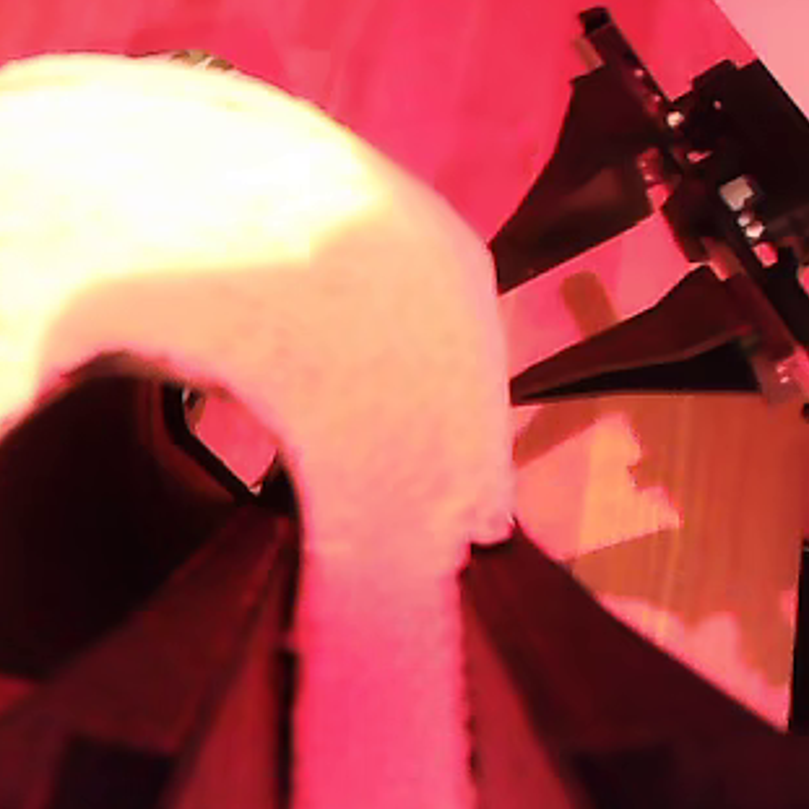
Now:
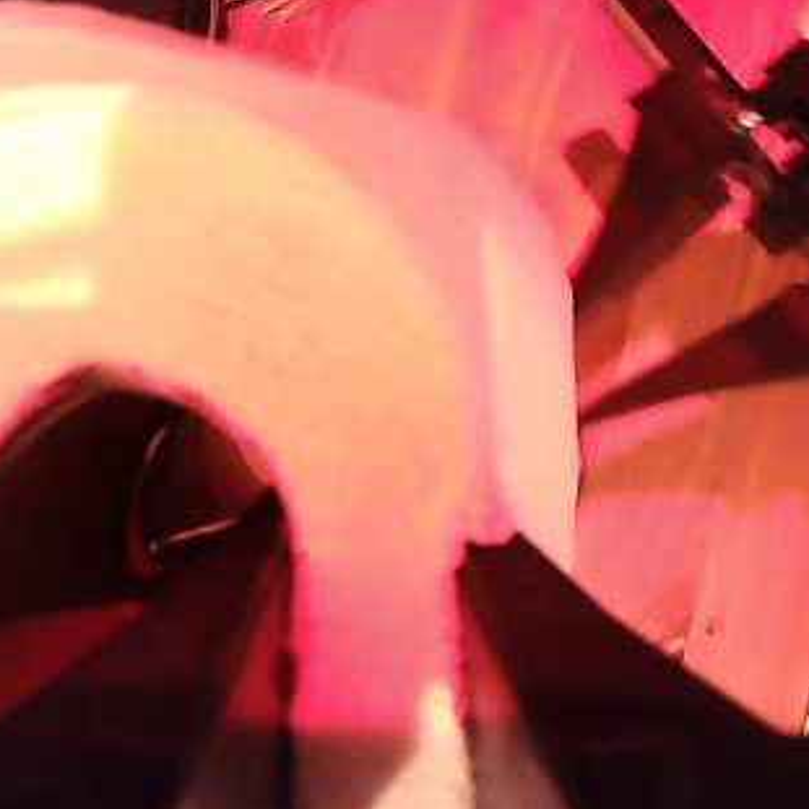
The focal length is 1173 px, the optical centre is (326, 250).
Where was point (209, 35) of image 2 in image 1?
hidden
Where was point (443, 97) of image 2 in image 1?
hidden
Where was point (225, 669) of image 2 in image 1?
on the gripper
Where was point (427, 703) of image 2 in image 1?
moved
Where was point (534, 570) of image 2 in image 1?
on the gripper
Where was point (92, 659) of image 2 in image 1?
on the gripper
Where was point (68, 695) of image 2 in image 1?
on the gripper
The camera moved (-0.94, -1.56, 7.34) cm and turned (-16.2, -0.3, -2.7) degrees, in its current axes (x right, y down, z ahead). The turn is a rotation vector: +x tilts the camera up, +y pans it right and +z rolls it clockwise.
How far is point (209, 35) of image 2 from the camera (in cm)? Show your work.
Match in image 1: hidden, so can't triangulate
Depth ≈ 43.9 cm
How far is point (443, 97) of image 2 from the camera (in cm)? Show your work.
Match in image 1: hidden, so can't triangulate
Depth ≈ 45.1 cm
